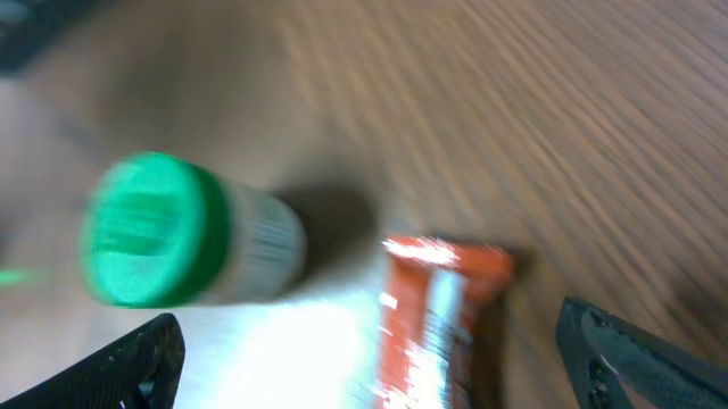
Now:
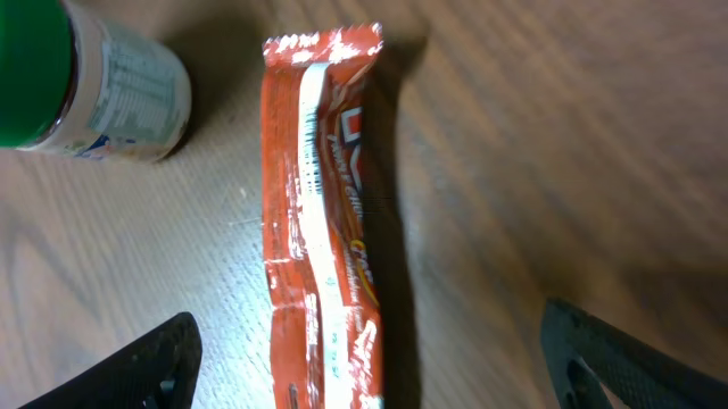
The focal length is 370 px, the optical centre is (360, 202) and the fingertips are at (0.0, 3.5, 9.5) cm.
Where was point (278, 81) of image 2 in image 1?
[406, 279]
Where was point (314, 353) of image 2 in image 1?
out of view
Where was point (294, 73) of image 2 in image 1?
[420, 276]
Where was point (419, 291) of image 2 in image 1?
out of view
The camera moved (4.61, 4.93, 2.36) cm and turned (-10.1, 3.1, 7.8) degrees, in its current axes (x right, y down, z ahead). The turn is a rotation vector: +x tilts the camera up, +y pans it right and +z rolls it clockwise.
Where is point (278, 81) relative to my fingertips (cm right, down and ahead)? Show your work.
Same point in image 1: (406, 279)
Lens distortion: small
Corrected for the turn = (406, 279) rotated by (10.1, -3.1, -7.8) degrees = (390, 207)
Parallax in y = 207 − 81 = 126 px
Pixels from centre = 207 − 202 = 5 px
Depth = (focal length × move down − pixels from centre × move ahead) ÷ parallax = (370 × 4.93 − 5 × 2.36) ÷ 126 = (1824.1 − 11.8) ÷ 126 = 1812.3 ÷ 126 = 14.4 cm
Right of the camera = (x − centre x) × depth ÷ focal length = (278 − 360) × 14.4 ÷ 370 = -3.2 cm
Down from the camera = (y − centre y) × depth ÷ focal length = (81 − 202) × 14.4 ÷ 370 = -4.7 cm
From the fingertips = (right, down, depth) − fingertips = (-3.2, -4.7, 14.4) − (0.0, 3.5, 9.5) = (-3.2, -8.2, 4.9) cm
Between the fingers? no
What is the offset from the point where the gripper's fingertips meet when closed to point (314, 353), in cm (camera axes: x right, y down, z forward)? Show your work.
Same point in image 1: out of view, so can't triangulate
Depth ≈ 13.9 cm
Right of the camera = (x − centre x) × depth ÷ focal length = (314 − 360) × 13.9 ÷ 370 = -1.7 cm
Down from the camera = (y − centre y) × depth ÷ focal length = (353 − 202) × 13.9 ÷ 370 = 5.7 cm
From the fingertips = (right, down, depth) − fingertips = (-1.7, 5.7, 13.9) − (0.0, 3.5, 9.5) = (-1.7, 2.2, 4.4) cm
Between the fingers? no
